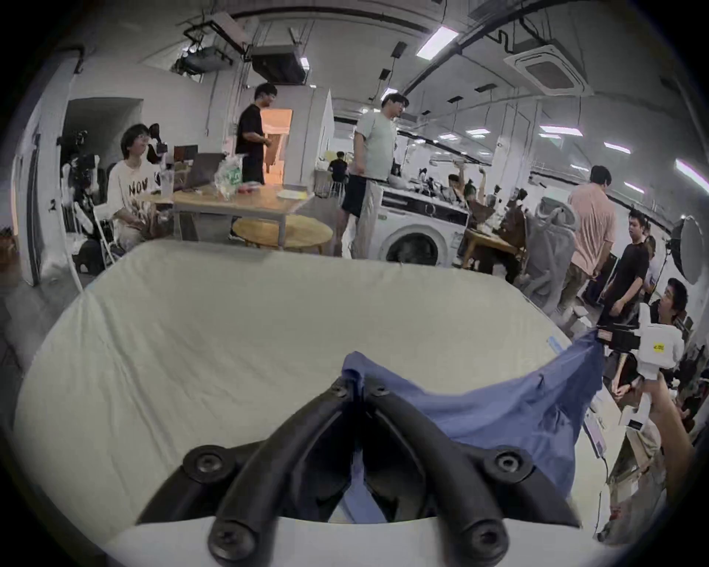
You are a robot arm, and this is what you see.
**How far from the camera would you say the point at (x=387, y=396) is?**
About 8.4 cm

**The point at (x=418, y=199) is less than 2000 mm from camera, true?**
Yep

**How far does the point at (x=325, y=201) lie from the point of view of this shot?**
About 502.2 cm

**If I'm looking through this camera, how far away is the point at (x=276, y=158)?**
About 496.0 cm

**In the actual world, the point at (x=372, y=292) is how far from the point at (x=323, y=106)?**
About 591.9 cm

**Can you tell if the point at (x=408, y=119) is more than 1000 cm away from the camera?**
Nope

